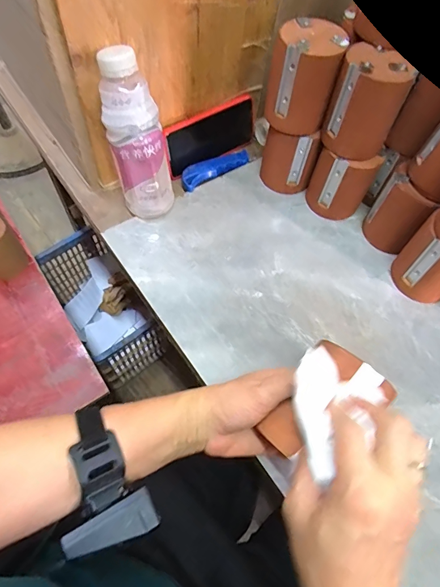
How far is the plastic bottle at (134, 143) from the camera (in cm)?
46.8
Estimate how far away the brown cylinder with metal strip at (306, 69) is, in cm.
46.6
